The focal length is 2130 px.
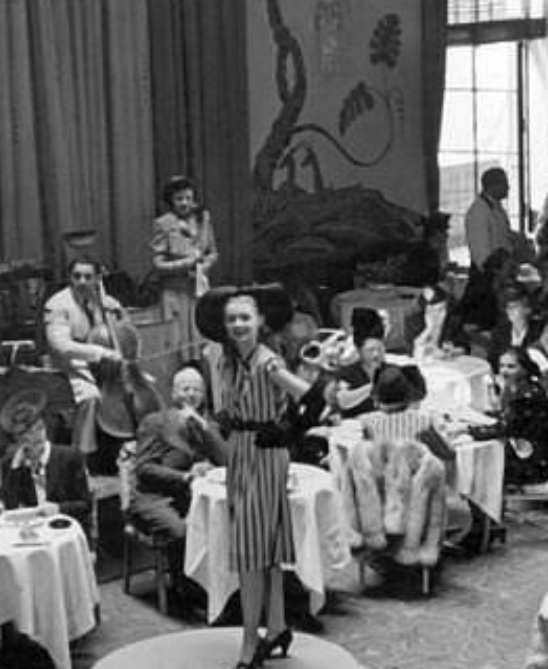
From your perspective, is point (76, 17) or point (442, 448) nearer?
point (76, 17)

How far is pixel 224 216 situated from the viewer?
6.18 m

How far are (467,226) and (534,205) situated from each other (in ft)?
1.27

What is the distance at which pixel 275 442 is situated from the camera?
7.58m

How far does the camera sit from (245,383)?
7190 millimetres

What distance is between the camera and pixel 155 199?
5.97 m

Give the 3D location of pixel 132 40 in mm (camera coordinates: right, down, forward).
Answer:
(-392, -816, 5899)

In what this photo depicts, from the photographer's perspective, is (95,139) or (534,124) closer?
(95,139)

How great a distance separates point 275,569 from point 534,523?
2949 mm

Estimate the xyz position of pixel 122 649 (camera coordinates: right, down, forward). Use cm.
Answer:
(-57, 119, 813)

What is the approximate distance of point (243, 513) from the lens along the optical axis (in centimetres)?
769

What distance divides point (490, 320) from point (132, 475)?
157 centimetres

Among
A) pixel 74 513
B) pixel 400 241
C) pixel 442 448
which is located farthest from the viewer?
pixel 442 448

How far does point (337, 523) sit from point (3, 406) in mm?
3654

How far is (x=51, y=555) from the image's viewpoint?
848 cm

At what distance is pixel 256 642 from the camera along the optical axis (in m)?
7.82

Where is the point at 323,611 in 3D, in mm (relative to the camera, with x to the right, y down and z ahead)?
(212, 1197, 9300)

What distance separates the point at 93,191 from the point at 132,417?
4.88 ft

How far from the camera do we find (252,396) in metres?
7.28

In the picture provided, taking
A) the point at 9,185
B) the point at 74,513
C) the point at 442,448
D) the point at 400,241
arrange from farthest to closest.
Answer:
the point at 442,448 > the point at 74,513 > the point at 400,241 > the point at 9,185

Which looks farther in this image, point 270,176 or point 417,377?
point 417,377

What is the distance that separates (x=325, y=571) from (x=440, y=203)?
2.60 metres

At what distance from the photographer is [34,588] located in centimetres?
834
